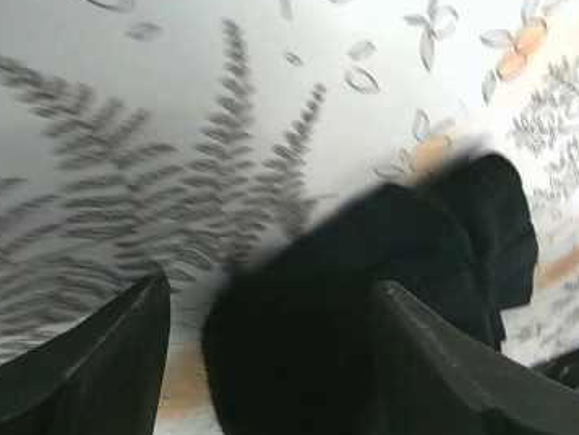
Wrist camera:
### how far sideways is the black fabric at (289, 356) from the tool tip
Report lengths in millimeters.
right: 5

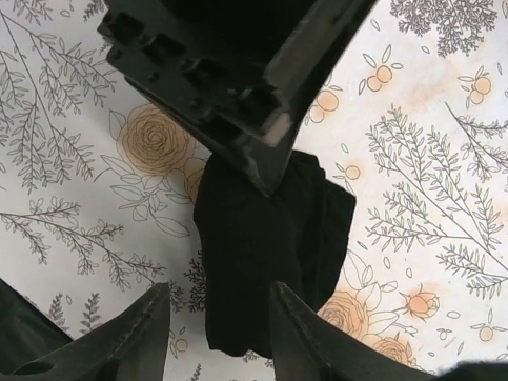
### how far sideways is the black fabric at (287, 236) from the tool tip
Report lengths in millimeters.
right: 31

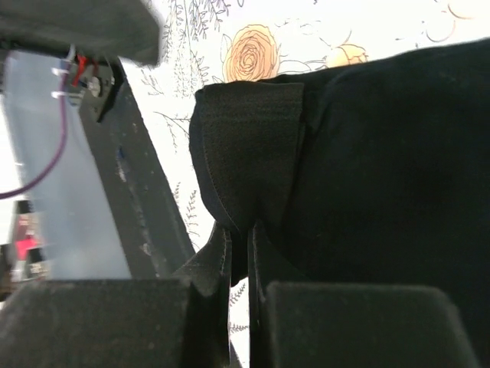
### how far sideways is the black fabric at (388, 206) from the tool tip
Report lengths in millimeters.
right: 55

